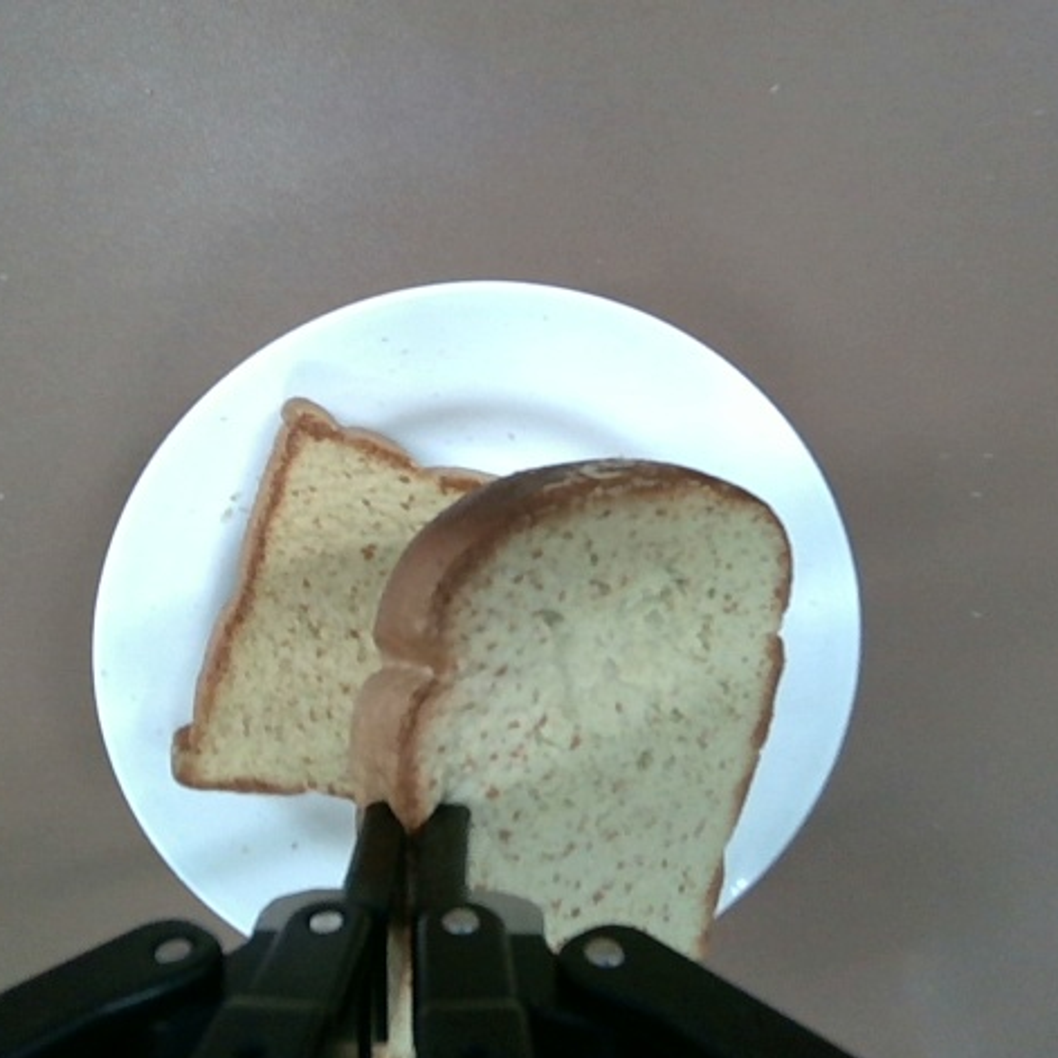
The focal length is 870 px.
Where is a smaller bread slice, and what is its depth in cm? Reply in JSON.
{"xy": [344, 495], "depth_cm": 23.0}
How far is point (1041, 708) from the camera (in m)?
0.31
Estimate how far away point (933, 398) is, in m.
0.28
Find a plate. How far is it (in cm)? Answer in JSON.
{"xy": [495, 376], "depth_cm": 24.3}
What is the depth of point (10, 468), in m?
0.26
